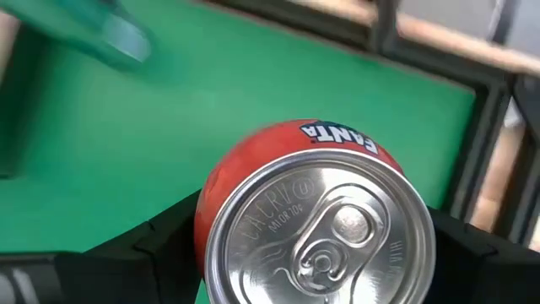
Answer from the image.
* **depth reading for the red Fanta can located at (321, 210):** 6 cm.
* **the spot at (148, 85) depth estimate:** 26 cm.
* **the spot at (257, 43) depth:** 25 cm.
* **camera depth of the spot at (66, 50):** 26 cm.
